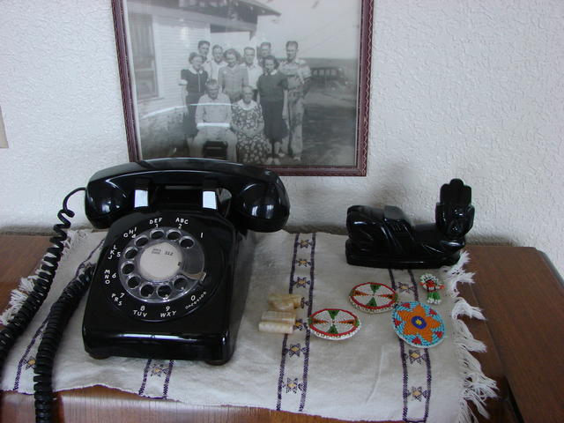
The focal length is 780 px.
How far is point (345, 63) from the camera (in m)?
0.976
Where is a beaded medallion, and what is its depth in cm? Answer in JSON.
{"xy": [418, 324], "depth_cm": 83.4}
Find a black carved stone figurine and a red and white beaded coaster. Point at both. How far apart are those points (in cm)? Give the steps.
Black carved stone figurine: pixel (409, 238), depth ≈ 93.4 cm
Red and white beaded coaster: pixel (333, 323), depth ≈ 84.0 cm
Difference across the image ≈ 13.1 cm
Depth difference = 93.4 - 84.0 = 9.4 cm
Total distance = sqrt(difference across the image^2 + depth difference^2) = sqrt(13.1^2 + 9.4^2) = 16.1 cm
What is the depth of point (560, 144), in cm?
101.1
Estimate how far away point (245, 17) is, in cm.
96.1
